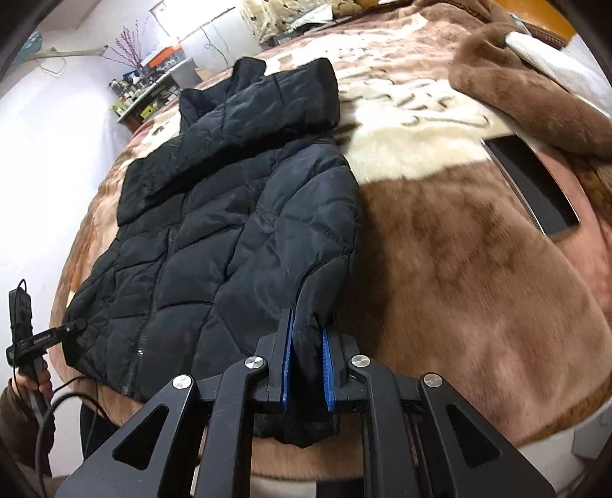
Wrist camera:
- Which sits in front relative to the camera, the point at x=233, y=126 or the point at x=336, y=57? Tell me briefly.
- It's the point at x=233, y=126.
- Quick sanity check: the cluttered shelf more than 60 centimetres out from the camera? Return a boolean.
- true
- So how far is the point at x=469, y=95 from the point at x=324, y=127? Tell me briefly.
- Looks like 26.6 centimetres.
